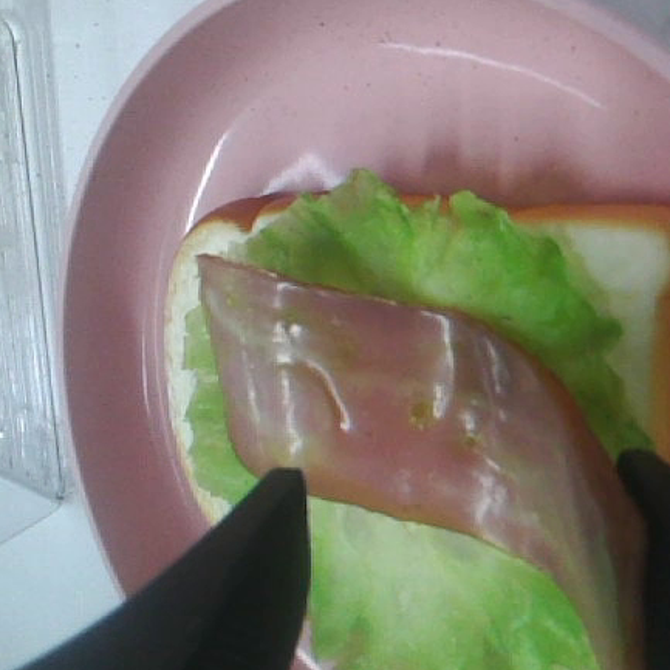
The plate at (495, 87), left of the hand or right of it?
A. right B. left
A. right

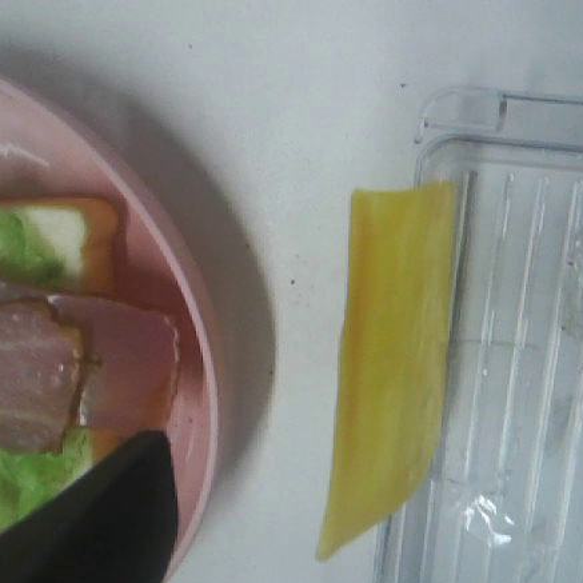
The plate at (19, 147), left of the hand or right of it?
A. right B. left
B. left

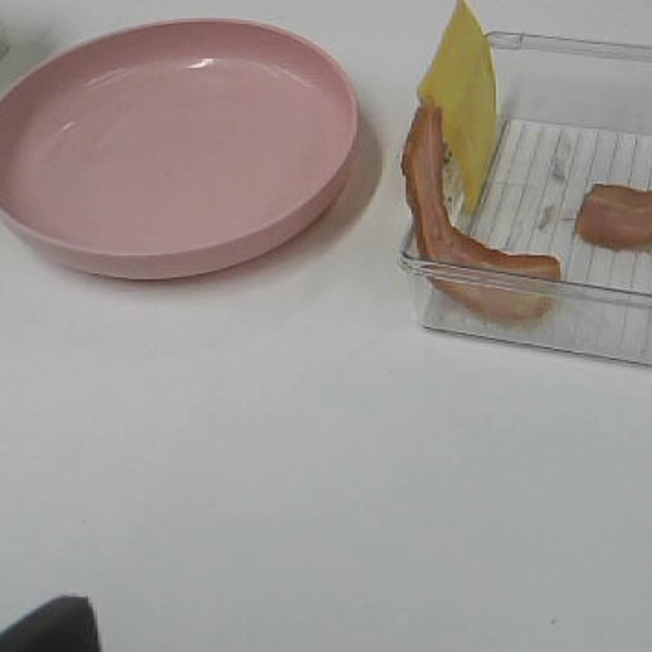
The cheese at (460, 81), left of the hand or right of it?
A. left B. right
B. right

